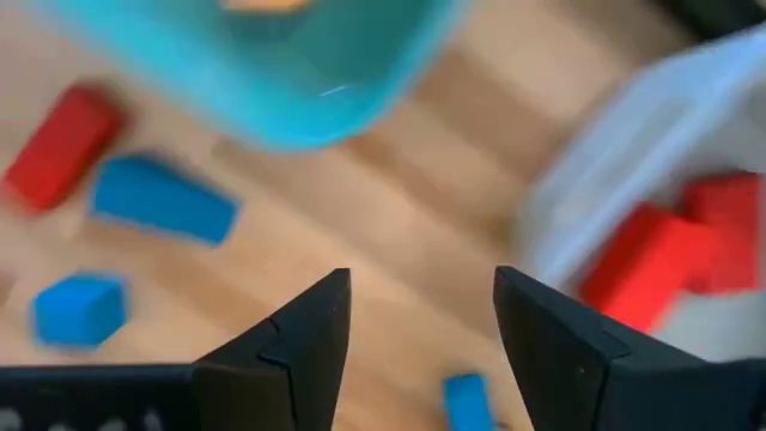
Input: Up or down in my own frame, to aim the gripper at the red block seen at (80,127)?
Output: For pointing at the red block seen at (80,127), the required vertical shift in the end effector's frame is up.
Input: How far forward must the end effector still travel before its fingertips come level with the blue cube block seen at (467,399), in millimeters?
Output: Looks like 87 mm.
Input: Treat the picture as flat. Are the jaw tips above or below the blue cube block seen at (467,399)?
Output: The jaw tips appear above the blue cube block seen at (467,399) in the picture.
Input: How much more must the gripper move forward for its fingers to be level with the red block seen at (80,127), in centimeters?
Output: About 9.6 cm.
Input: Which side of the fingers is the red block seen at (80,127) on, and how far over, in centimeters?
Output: Maybe 16.2 cm to the left.
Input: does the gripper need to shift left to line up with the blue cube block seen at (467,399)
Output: No.
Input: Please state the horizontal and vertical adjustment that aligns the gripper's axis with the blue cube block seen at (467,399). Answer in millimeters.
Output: It's 37 mm to the right and 131 mm down in the gripper's frame.
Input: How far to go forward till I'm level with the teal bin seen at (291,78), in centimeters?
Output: 11.0 cm from the fingertips.
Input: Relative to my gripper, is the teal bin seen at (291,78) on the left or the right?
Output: For the teal bin seen at (291,78), it's left.
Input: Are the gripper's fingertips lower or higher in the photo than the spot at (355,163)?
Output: In the photo, the gripper's fingertips appear lower than the spot at (355,163).
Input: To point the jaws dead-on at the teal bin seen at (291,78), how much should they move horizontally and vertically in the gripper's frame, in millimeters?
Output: The sideways and vertical offset from the gripper's axis to the teal bin seen at (291,78) is 60 mm to the left and 53 mm up.
